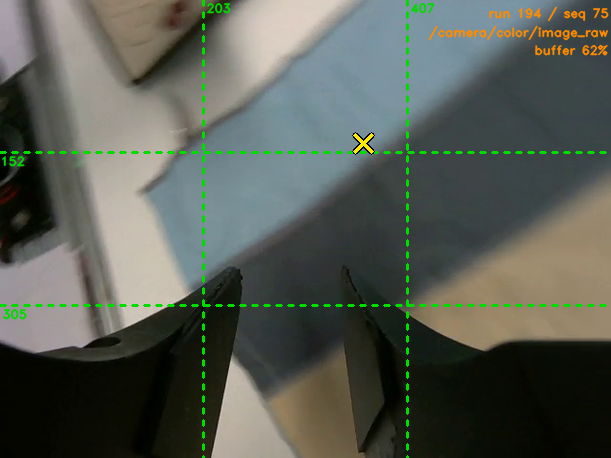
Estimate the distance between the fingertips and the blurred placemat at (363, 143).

About 18.2 cm.

